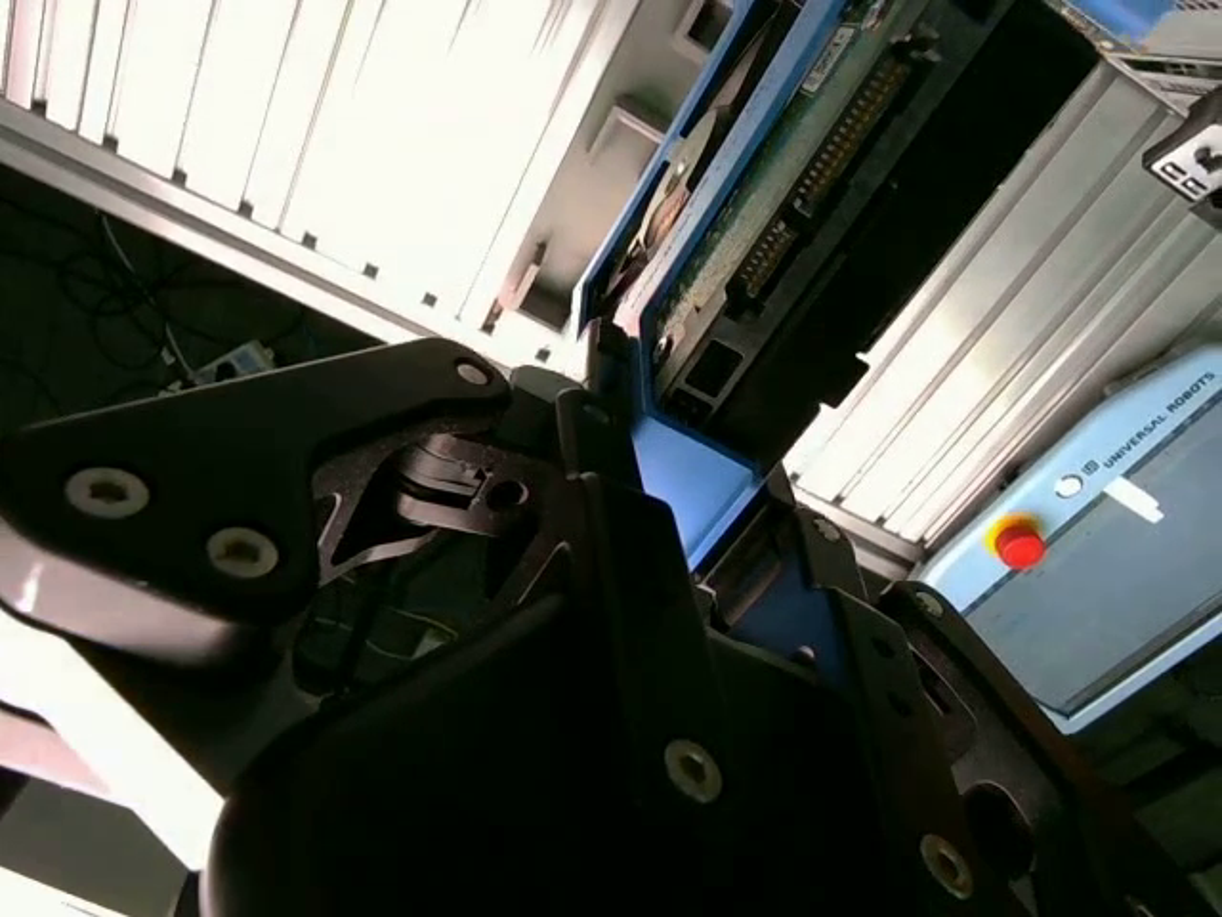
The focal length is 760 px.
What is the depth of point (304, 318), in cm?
137.1
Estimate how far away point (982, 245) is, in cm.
45.9
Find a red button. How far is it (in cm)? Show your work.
Position in the image: (1020, 545)
Edge pixels: (1003, 529), (1037, 563)
Size in the image = sqrt((1037 - 1003)**2 + (563 - 529)**2) = 48 px
Actual size ~ 3.1 cm
Depth = focal length * actual size / size in the image = 760 * 3.1 / 48 = 49.1 cm
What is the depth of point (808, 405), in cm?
13.1
